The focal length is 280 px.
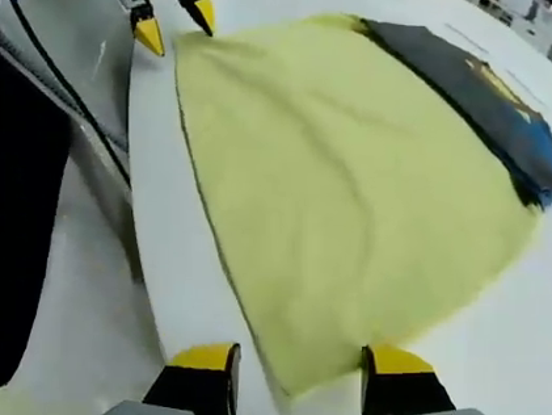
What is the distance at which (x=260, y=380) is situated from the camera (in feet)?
0.357

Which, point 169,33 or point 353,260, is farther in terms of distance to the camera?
point 169,33

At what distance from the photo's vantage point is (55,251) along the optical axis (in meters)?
0.160

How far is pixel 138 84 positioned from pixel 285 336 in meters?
0.262

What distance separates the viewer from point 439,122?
0.206 meters

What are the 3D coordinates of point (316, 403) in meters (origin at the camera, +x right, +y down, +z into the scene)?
(0.017, 0.089, 0.102)

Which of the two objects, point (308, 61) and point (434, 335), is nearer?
point (434, 335)

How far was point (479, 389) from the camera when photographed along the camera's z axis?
9.8 centimetres

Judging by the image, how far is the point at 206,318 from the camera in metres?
0.125

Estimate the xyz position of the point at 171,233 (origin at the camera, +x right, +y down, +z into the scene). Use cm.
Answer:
(-6.0, 1.4, 14.9)

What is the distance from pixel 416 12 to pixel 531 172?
17.56 inches

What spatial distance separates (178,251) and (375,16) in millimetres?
450

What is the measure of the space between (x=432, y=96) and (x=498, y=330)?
21.8 cm

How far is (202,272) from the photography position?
0.449 ft

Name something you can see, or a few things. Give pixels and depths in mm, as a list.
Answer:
- dark cloth [476, 88]: 246 mm
- yellow garment [344, 181]: 167 mm

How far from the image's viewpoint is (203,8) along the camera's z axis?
0.796ft

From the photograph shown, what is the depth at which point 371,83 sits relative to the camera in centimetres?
22.9

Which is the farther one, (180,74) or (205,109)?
(180,74)
